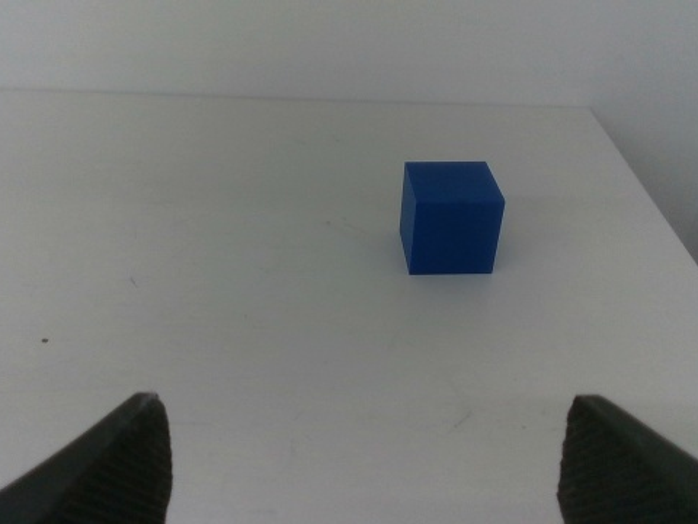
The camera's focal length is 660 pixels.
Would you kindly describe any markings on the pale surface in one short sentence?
The pale surface has a few small dark specks and faint scuff marks.
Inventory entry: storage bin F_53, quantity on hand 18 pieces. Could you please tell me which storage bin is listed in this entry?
Storage bin F_53
Tell me the distance between the camera and the blue cube at (452, 219). Measure in centimetres.
37.9
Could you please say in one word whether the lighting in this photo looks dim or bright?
Dim
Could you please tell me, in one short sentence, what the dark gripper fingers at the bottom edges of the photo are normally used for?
They are normally used for grasping and holding objects.
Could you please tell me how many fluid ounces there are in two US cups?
There are 16 US fluid ounces in two US cups.
